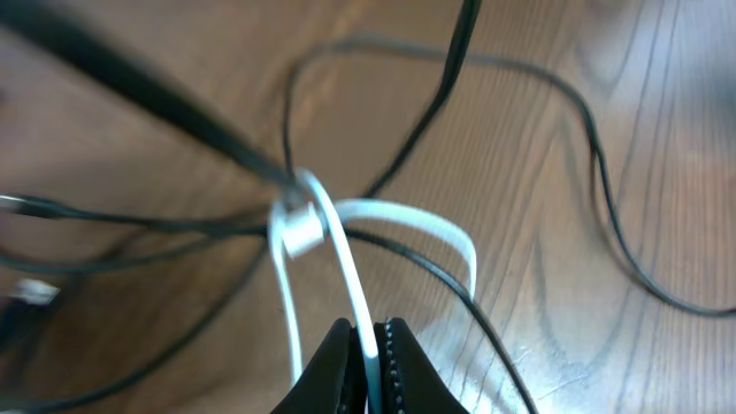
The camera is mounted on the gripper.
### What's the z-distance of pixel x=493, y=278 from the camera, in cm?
The z-distance from the camera to pixel x=493, y=278 is 24.9 centimeters.

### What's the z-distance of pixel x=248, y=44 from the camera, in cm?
The z-distance from the camera to pixel x=248, y=44 is 28.9 centimeters.

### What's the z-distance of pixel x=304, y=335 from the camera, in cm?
The z-distance from the camera to pixel x=304, y=335 is 22.3 centimeters.

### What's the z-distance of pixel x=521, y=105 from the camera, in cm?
The z-distance from the camera to pixel x=521, y=105 is 30.2 centimeters.

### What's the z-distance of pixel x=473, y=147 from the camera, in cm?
The z-distance from the camera to pixel x=473, y=147 is 28.2 centimeters.

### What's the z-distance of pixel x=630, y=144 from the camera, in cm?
The z-distance from the camera to pixel x=630, y=144 is 30.3 centimeters.

